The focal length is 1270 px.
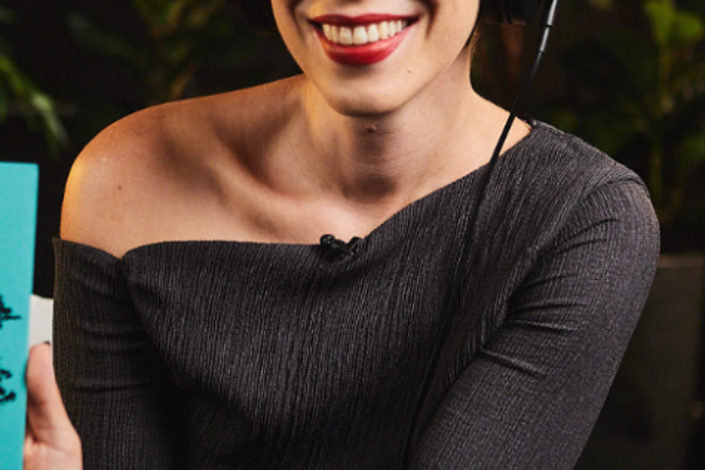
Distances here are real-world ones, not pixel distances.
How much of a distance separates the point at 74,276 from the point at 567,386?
46 centimetres

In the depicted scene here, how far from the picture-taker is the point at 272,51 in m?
2.94

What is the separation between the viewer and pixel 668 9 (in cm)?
244

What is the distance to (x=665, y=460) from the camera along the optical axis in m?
2.53

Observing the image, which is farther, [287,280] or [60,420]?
[287,280]

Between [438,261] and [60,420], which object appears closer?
[60,420]

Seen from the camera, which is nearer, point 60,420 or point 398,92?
point 60,420

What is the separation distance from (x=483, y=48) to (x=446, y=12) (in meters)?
1.74

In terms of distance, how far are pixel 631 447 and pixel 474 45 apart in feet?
4.96

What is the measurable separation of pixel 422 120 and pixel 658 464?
1589 millimetres

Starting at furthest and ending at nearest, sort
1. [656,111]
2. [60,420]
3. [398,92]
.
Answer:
[656,111]
[398,92]
[60,420]

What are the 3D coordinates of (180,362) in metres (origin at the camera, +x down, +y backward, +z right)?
(0.11, -1.13, -0.15)

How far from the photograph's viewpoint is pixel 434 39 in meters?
1.01

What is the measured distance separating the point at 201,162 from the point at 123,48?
155cm

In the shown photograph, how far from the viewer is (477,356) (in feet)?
3.45

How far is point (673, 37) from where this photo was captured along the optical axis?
8.10 ft

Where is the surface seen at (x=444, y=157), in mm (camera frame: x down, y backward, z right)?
(-70, -1151, 83)

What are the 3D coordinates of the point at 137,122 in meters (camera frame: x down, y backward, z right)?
(-0.11, -1.23, -0.21)

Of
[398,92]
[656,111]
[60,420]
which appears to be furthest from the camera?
[656,111]

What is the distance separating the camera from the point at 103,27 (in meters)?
3.01

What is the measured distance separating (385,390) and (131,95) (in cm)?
207

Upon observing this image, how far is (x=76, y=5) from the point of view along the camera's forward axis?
120 inches

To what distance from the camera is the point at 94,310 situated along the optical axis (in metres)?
1.16
